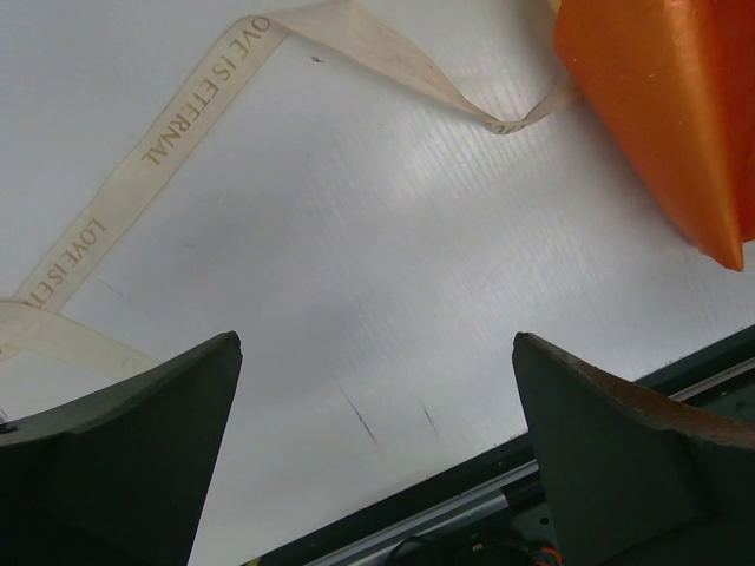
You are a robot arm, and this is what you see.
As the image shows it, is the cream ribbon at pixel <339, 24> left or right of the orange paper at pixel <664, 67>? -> left
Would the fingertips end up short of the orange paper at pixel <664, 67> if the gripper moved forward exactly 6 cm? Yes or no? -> yes
